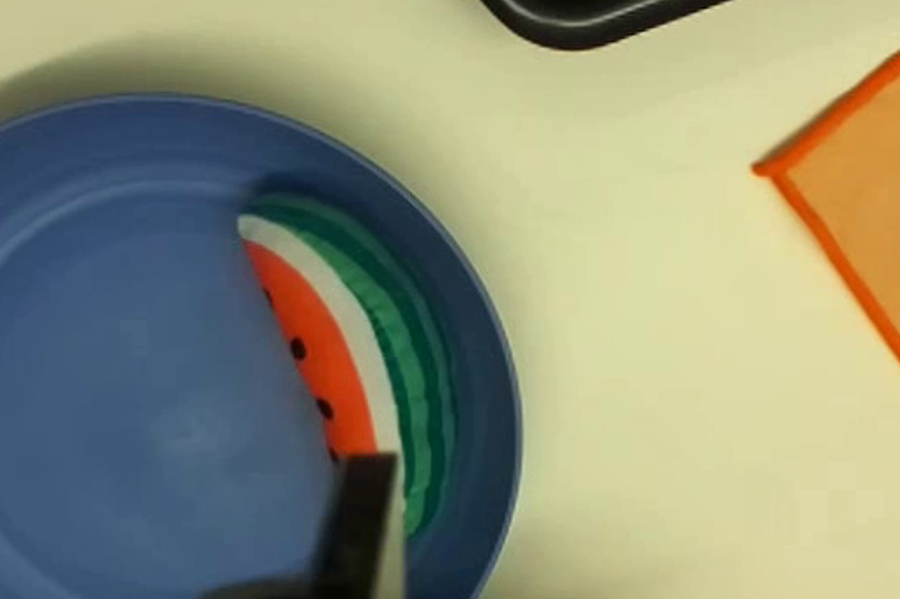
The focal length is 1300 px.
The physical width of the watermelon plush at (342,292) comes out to 0.049 m.
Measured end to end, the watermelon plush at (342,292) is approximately 0.128 m.
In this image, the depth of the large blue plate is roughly 0.493 m.
